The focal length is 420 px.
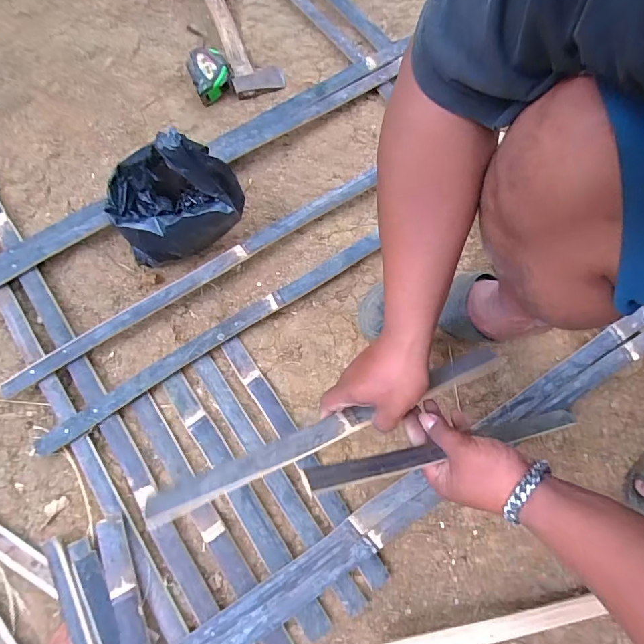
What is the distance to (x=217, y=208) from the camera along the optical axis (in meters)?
0.535

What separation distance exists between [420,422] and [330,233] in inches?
13.62

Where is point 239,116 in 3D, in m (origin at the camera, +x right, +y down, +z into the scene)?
(-0.144, -0.363, 0.738)

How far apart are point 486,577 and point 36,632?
22.18 inches

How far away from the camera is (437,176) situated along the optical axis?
30.7 cm

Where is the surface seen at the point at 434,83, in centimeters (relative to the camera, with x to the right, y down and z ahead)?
(7.2, -15.2, 26.2)

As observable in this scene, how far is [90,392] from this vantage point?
588 millimetres

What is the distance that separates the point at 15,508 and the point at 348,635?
1.504ft

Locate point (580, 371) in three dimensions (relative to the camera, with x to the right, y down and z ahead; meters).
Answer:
(0.362, 0.069, 0.573)

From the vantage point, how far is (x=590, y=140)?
7.84 inches

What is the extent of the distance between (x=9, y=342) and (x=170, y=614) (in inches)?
17.35

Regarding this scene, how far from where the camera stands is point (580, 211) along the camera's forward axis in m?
0.222

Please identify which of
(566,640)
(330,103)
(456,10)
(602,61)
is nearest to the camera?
(602,61)

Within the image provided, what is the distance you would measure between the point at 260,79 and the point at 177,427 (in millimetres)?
602

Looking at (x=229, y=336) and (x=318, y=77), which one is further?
(x=318, y=77)

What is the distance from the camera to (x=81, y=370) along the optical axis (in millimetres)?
604

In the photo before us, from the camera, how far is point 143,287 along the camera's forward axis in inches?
25.70

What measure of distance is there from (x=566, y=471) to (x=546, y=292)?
0.400 m

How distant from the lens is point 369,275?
2.119 feet

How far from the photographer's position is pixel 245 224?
68.2 cm

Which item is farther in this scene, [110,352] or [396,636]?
[110,352]

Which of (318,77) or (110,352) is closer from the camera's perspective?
(110,352)

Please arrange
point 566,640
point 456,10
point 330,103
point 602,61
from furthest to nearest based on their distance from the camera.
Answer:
point 330,103 → point 566,640 → point 456,10 → point 602,61
